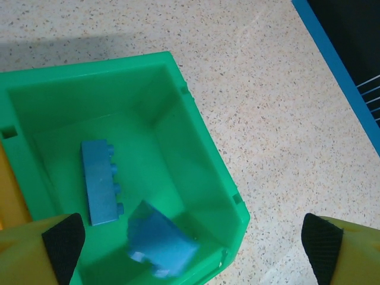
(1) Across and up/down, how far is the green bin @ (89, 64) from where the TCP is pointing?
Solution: Left by 70 mm / up by 50 mm.
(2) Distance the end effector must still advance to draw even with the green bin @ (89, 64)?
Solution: 90 mm.
